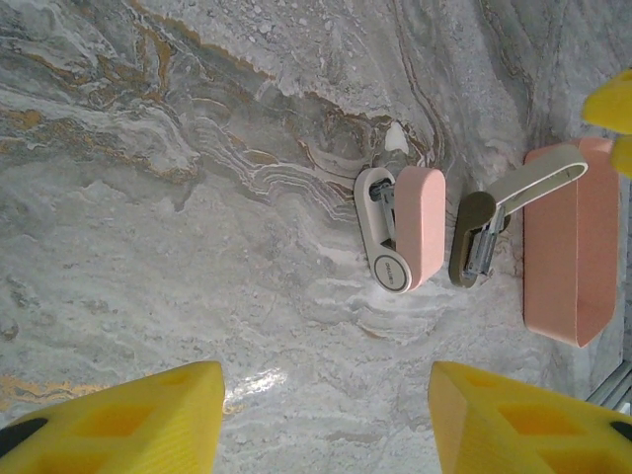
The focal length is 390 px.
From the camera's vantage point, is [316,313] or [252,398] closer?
[252,398]

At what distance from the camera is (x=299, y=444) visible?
0.188m

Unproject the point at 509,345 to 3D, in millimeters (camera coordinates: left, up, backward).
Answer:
(-166, -95, -339)

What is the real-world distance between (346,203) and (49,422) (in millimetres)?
157

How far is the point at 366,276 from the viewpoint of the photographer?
214 millimetres

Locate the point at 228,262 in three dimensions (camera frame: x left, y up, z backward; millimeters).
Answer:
(38, -10, -159)

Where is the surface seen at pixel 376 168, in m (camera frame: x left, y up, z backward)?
(-0.029, 0.036, -0.203)

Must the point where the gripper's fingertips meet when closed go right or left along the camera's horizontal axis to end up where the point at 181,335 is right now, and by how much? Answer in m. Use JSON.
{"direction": "left", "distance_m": 0.055}

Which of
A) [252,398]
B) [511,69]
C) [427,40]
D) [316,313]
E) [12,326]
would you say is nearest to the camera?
[12,326]

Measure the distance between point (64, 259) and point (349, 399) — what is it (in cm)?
15.4

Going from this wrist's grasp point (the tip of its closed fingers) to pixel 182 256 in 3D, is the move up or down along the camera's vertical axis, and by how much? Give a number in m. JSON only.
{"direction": "up", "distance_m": 0.028}

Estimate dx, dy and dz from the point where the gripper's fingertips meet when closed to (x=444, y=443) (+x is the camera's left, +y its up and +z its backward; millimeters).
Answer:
(-25, -9, 11)

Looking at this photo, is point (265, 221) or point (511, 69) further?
point (511, 69)

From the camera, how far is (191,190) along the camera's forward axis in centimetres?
14.7

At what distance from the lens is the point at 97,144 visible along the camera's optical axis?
0.414 ft

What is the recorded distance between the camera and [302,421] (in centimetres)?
18.9

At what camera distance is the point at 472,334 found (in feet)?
0.968

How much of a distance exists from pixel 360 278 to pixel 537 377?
0.290 metres

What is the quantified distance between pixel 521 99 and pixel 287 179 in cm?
26.5

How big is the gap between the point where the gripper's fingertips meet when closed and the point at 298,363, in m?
0.097

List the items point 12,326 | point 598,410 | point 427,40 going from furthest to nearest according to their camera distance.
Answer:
1. point 427,40
2. point 12,326
3. point 598,410

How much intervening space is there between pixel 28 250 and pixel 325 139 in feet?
0.421

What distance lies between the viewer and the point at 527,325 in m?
0.354

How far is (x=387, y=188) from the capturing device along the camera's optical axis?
0.198 metres

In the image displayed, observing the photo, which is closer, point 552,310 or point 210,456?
point 210,456

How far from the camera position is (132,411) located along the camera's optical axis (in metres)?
0.070
